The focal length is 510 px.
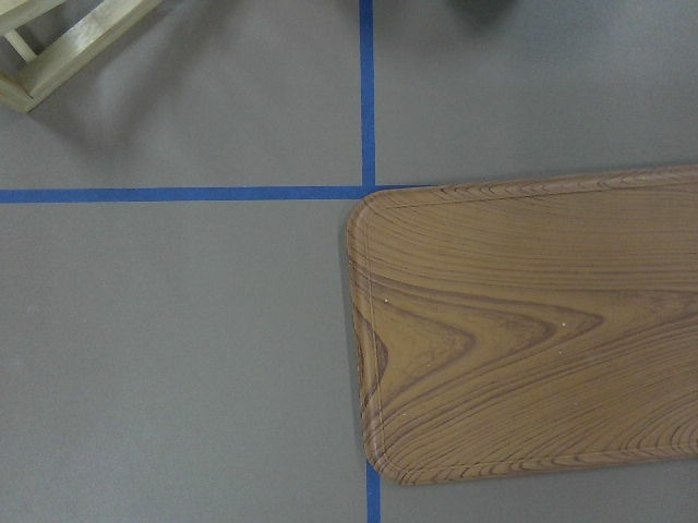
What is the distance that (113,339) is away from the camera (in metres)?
0.376

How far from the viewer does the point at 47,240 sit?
37.6cm

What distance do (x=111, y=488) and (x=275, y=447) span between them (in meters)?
0.125

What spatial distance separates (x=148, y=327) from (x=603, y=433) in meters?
0.344

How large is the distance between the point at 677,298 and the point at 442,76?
240 millimetres

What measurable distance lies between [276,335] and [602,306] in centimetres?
24.1

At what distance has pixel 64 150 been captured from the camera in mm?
378

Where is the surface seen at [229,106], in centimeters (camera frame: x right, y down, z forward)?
(-9.0, -11.9, 38.1)

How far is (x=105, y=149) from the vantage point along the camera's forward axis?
0.379 m

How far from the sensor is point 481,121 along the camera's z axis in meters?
0.384

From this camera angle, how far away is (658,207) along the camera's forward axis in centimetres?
37.5

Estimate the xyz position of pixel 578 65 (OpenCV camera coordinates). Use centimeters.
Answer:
(17.5, -15.2, 38.6)

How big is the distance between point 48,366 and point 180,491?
0.135 m

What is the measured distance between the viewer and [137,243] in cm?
37.8

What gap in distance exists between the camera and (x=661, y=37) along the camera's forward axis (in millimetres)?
388

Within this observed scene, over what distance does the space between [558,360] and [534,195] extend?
0.122 meters

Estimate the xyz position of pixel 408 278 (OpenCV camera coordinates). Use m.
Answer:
(0.043, 0.010, 0.370)

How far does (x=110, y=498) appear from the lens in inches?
14.74

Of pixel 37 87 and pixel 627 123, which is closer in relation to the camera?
pixel 37 87
